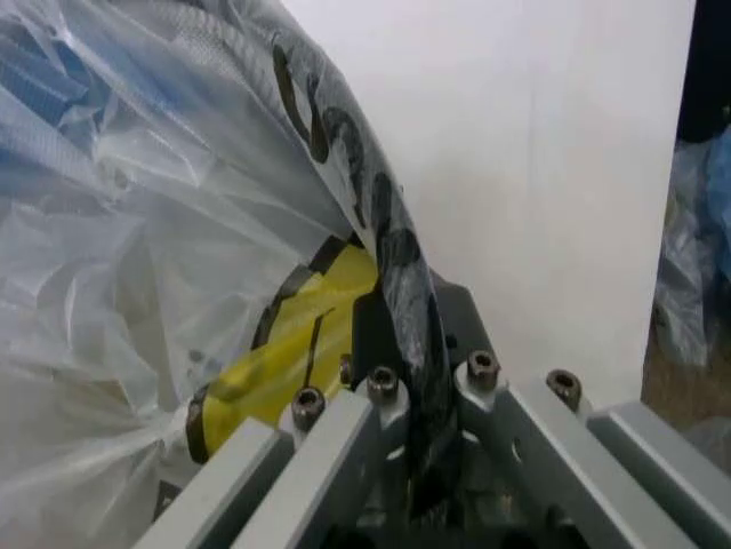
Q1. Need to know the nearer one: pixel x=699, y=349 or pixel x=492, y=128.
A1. Pixel x=492, y=128 is the nearer one.

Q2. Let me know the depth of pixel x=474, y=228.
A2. 0.338m, roughly.

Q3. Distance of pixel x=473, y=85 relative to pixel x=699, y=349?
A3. The distance is about 0.498m.

